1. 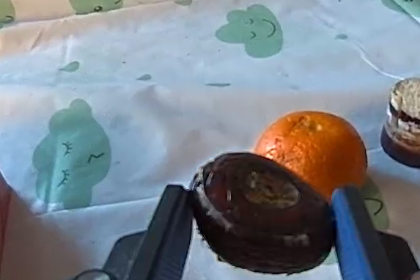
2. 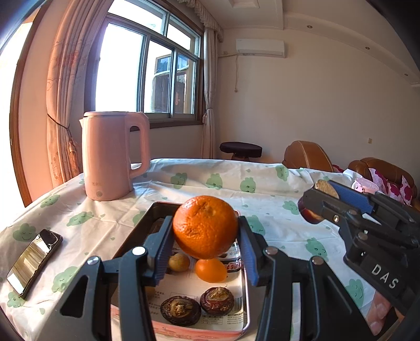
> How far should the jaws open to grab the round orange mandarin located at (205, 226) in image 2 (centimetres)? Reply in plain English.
The round orange mandarin located at (205, 226) in image 2: about 4.3 centimetres.
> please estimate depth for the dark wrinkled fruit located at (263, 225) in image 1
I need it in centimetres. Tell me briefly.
Somewhere near 10.6 centimetres.
